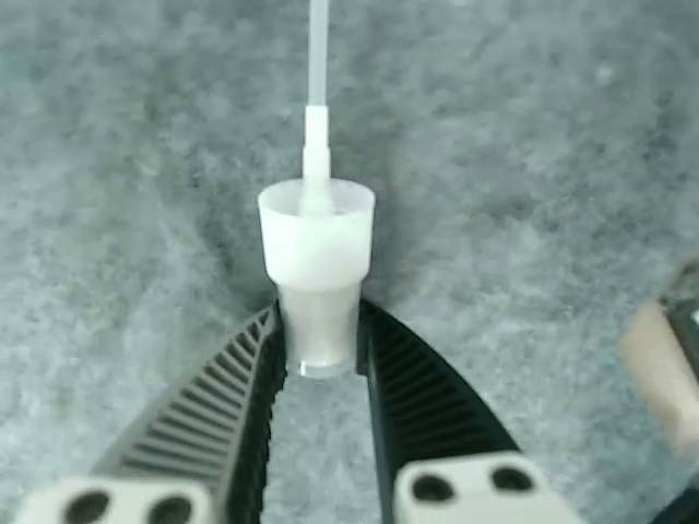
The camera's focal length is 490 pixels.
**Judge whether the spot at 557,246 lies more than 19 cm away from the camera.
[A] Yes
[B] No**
[B] No

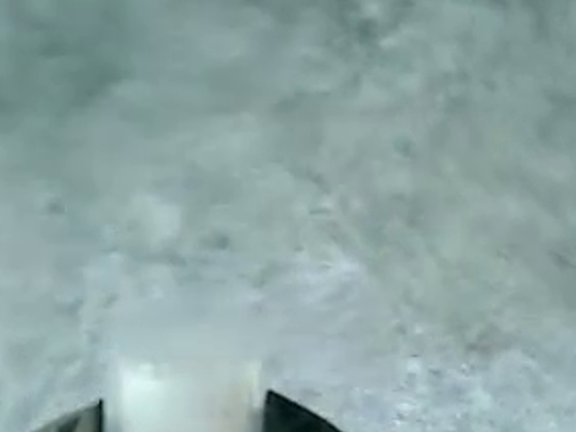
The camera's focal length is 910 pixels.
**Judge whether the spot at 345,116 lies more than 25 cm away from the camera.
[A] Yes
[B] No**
[B] No

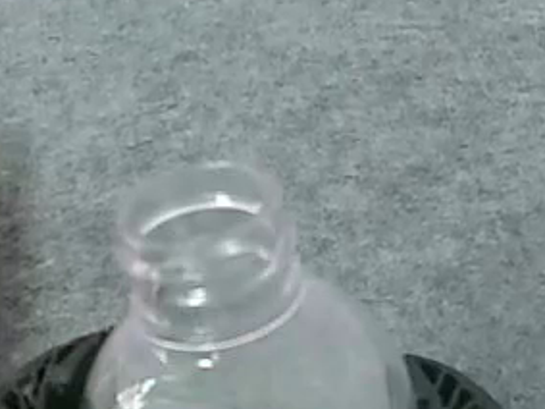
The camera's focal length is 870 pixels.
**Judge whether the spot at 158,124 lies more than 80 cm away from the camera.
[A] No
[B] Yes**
[A] No

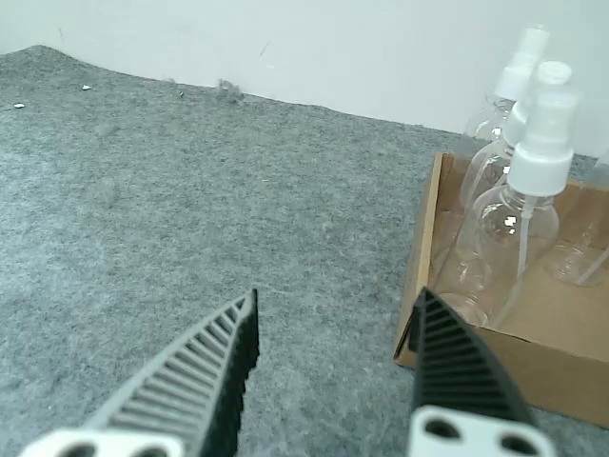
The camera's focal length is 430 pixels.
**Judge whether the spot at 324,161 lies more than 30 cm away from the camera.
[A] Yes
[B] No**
[A] Yes

